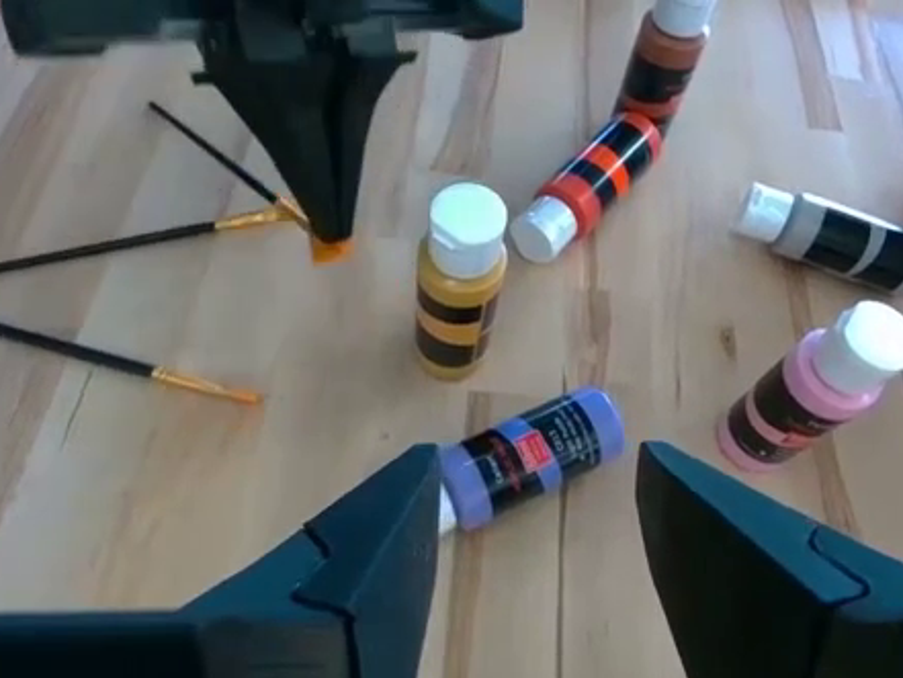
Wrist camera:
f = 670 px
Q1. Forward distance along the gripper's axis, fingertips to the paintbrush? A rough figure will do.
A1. Roughly 0.22 m

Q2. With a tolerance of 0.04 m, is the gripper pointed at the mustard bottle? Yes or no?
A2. Yes

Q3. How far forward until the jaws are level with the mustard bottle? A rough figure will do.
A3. Roughly 0.14 m

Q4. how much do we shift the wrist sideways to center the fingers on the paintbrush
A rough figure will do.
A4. Left: 0.19 m

